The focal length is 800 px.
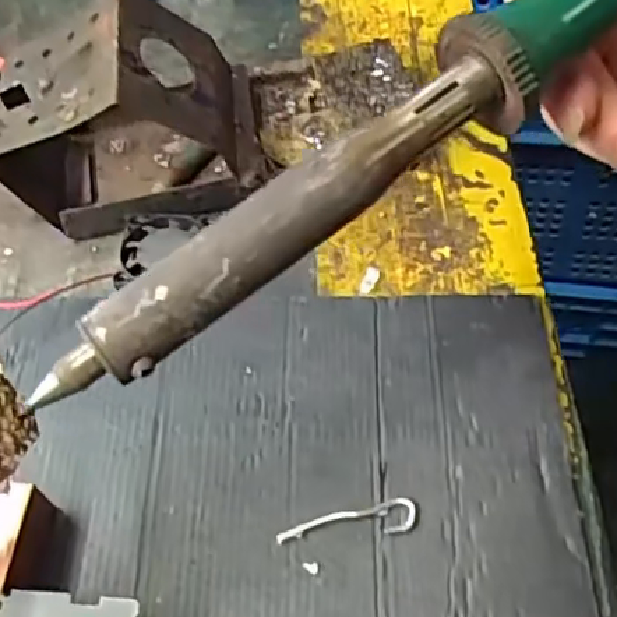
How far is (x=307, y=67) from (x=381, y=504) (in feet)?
0.717

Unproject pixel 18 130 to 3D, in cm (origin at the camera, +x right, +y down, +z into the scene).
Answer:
(-11.6, -7.1, 31.9)

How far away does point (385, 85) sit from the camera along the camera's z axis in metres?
0.374

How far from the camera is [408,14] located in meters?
0.436

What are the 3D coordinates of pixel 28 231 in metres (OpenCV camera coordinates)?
(-0.130, -0.036, 0.369)

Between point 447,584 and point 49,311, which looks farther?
point 49,311

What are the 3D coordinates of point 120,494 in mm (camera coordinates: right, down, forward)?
(-68, 67, 286)

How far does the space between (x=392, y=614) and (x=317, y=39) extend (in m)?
0.298

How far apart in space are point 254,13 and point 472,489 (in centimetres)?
30.0

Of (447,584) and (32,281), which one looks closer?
(447,584)

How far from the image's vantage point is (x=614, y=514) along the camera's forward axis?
0.374m

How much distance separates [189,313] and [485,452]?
13.8 cm

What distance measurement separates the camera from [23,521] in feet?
0.888

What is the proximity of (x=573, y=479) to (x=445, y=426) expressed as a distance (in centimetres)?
4.6

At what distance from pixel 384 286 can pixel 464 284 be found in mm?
32

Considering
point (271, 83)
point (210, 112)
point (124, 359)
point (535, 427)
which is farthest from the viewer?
point (271, 83)

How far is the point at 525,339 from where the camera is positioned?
1.014 ft

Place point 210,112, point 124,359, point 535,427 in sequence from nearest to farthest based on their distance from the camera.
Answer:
point 124,359
point 535,427
point 210,112

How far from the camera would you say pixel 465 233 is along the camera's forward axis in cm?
34.6

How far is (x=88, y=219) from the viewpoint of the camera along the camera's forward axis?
0.354 meters

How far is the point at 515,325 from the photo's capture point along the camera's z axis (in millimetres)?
313

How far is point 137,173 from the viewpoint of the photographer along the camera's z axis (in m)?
0.383

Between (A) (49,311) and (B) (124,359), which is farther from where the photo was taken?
(A) (49,311)
